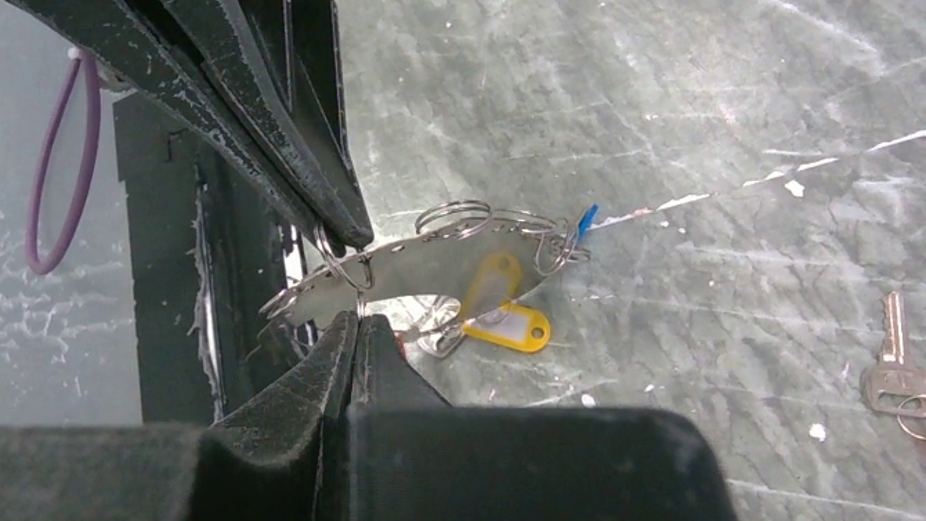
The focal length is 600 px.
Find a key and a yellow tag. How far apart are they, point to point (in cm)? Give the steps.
Key: pixel (894, 382), depth ≈ 25.2 cm
Yellow tag: pixel (516, 326), depth ≈ 30.6 cm
Offset in the image plane ≈ 15.1 cm
Depth offset = 30.6 − 25.2 = 5.4 cm
Total distance = √(offset in the image plane² + depth offset²) = √(15.1² + 5.4²) = 16.0 cm
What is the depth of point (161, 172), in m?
0.403
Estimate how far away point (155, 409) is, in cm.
35.9
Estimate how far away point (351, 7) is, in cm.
39.5
